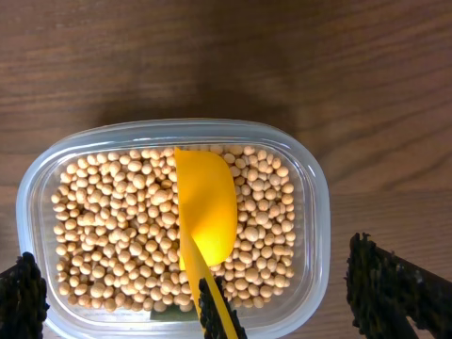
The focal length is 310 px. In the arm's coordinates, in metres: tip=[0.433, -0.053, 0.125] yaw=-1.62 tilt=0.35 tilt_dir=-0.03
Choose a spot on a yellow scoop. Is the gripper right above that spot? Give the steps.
Yellow scoop: pixel (205, 184)
Going straight down, the gripper lands at: (186, 238)
Offset right in the picture ≈ 0.009 m
Offset up in the picture ≈ 0.022 m
Picture right, in the arm's axes = (cos(yaw), sin(yaw)) = (cos(-1.62), sin(-1.62)) = (-0.049, -0.999)
Picture up, in the arm's axes = (-sin(yaw), cos(yaw)) = (0.999, -0.049)
Move = offset right × picture right + offset up × picture up = 0.009 × (-0.049, -0.999) + 0.022 × (0.999, -0.049) = (0.022, -0.010) m
Target = tip + move = (0.433, -0.053) + (0.022, -0.010) = (0.455, -0.063) m
Length of the move = √(0.022² + (-0.010)²) = 0.024 m
Lined up (within 0.02 m)? 0.024 ≥ 0.02, so no
